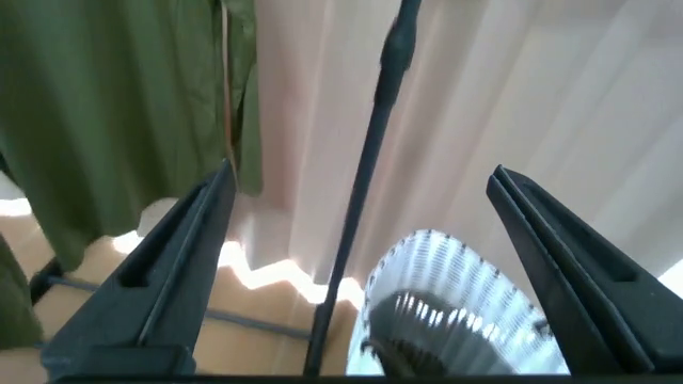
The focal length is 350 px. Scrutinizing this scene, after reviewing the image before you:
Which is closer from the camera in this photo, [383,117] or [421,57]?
[383,117]

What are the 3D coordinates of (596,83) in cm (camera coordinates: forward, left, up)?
(57.0, -42.9, 18.4)

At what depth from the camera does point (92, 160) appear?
576mm

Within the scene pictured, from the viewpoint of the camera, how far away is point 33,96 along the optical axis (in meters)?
0.472

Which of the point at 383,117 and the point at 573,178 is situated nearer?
the point at 383,117

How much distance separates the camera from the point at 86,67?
0.487 meters

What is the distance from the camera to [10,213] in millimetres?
905

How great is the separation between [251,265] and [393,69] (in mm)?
726

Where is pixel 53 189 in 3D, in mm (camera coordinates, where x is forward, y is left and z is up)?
(557, 472, 6)

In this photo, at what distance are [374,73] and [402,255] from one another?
326 millimetres

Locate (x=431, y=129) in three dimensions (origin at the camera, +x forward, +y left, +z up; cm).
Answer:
(64.6, -17.2, 11.9)

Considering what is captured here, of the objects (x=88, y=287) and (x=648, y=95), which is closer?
(x=648, y=95)

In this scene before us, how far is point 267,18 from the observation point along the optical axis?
0.557 m

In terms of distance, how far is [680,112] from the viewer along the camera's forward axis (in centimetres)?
56.1

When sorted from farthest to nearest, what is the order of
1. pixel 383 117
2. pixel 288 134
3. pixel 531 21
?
pixel 288 134 → pixel 531 21 → pixel 383 117

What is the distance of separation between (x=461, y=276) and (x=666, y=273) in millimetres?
514

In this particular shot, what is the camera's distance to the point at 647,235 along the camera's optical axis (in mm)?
713

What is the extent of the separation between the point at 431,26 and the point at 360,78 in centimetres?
14.2

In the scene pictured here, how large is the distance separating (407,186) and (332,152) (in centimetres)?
17.5

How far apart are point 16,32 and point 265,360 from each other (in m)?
0.721

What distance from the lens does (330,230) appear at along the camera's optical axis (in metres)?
0.859

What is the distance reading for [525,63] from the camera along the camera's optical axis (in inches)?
22.07

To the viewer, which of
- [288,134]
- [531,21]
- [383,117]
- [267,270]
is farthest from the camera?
[267,270]
